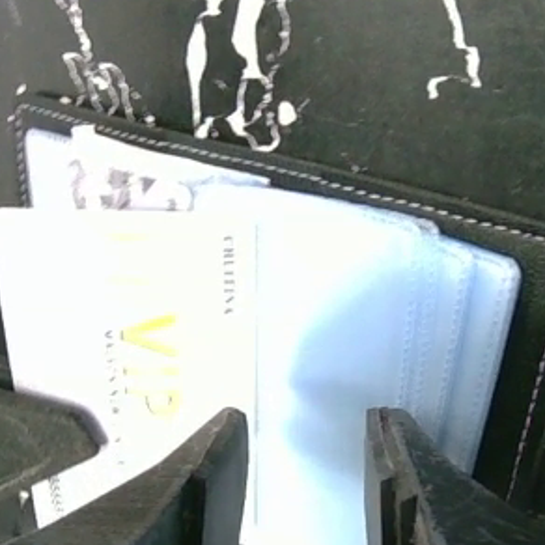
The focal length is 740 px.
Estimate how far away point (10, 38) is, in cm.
19.5
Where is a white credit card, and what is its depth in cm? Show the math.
Location: (129, 307)
Edges: (12, 367), (254, 367)
Size in pixels = 254 − 12 = 242 px
Real size ≈ 5.3 cm
Distance = focal length × real size ÷ size in pixels = 740 × 5.3 ÷ 242 = 16.2 cm
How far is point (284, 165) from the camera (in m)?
0.158
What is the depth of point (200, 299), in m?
0.161
